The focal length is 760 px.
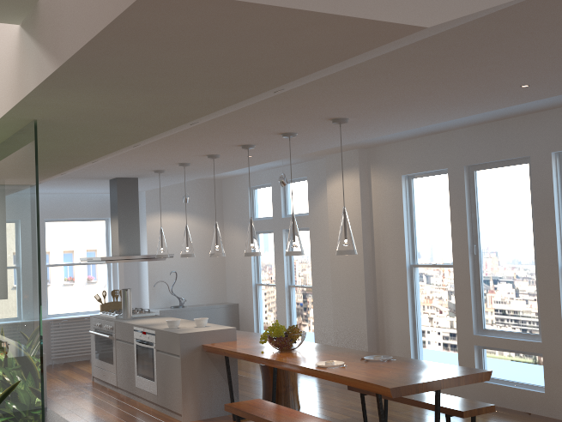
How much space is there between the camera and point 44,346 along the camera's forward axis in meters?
11.3

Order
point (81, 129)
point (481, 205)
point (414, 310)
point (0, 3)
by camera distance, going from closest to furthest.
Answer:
point (0, 3) → point (81, 129) → point (481, 205) → point (414, 310)

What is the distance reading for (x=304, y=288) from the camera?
10372 millimetres

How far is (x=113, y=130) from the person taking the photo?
157 inches

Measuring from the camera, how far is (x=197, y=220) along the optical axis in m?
12.1

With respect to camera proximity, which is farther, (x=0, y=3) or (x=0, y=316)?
(x=0, y=316)

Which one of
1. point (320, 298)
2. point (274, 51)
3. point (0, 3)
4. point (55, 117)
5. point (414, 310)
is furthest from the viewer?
point (320, 298)

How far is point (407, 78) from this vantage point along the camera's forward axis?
13.8 feet

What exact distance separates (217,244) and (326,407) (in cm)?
194

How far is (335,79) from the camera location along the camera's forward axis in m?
4.16

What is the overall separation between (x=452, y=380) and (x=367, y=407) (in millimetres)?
2551

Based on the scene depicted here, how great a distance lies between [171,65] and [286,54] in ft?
1.33

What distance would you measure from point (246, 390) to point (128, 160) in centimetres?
295

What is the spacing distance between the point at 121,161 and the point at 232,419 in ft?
9.01

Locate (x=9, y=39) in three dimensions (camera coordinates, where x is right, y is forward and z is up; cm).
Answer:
(-117, 328, 74)

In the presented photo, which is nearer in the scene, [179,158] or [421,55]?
[421,55]

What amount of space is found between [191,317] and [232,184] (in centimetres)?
217

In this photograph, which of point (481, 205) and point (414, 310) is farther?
point (414, 310)

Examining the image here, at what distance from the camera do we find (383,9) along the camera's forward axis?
2187mm

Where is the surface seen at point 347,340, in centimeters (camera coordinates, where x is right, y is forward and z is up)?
(80, 915, -156)

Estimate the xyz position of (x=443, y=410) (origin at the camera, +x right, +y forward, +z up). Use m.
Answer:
(1.20, 5.61, -1.47)

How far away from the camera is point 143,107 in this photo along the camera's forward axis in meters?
3.37

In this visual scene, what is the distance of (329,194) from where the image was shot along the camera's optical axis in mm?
9440
